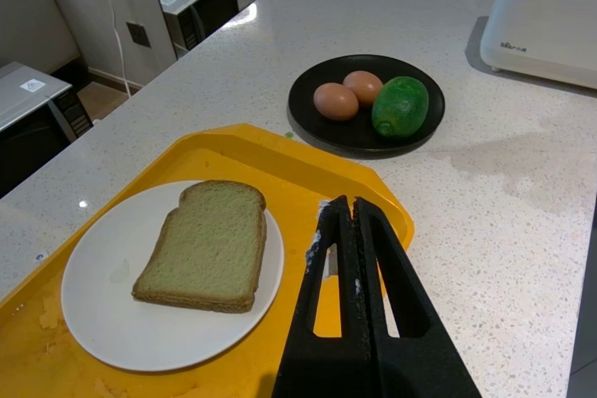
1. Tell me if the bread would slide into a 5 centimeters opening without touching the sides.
No
